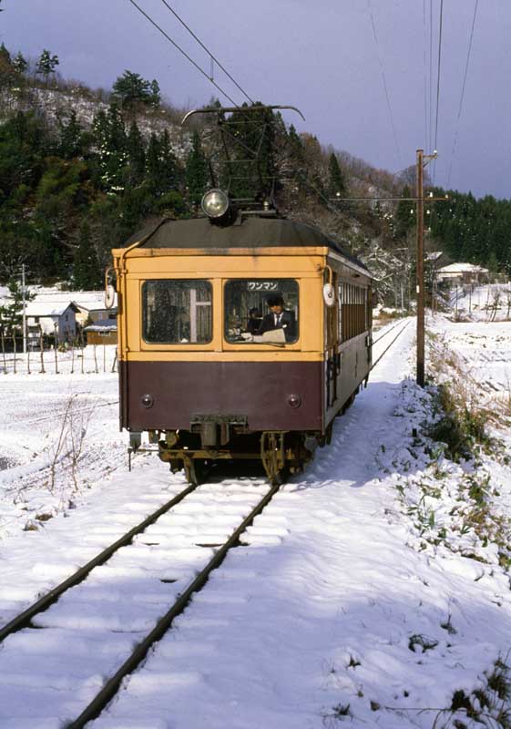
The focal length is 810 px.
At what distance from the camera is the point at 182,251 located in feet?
29.2

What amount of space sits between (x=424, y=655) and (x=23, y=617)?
2591 mm

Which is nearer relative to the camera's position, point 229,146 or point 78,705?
point 78,705

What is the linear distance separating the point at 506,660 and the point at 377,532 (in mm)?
2413

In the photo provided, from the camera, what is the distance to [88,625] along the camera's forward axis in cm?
518

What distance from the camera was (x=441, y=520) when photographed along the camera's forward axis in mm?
8922

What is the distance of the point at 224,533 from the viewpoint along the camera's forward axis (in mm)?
7340

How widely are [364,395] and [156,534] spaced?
43.6 ft

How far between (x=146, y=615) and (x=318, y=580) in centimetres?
152

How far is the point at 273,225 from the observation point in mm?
8953

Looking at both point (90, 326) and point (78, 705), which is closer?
point (78, 705)

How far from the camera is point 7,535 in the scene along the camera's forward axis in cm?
757

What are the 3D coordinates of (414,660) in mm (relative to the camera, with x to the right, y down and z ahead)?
(1003, 1860, 5094)

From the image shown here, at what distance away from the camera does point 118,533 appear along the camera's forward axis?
7312 mm

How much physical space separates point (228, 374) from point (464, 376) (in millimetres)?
16662

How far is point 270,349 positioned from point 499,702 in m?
4.78

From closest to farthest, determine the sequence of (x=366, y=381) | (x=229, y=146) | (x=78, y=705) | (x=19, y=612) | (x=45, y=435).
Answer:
(x=78, y=705)
(x=19, y=612)
(x=45, y=435)
(x=366, y=381)
(x=229, y=146)

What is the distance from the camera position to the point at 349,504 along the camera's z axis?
8.87 meters

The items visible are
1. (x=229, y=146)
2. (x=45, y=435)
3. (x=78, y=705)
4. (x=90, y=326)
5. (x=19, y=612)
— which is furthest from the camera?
(x=90, y=326)

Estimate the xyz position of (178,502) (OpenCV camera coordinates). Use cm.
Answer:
(-83, 147, 865)

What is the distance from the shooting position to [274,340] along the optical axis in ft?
29.4

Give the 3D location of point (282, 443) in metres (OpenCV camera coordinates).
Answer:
(0.31, 0.88, 9.05)

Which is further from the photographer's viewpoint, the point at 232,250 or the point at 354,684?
the point at 232,250
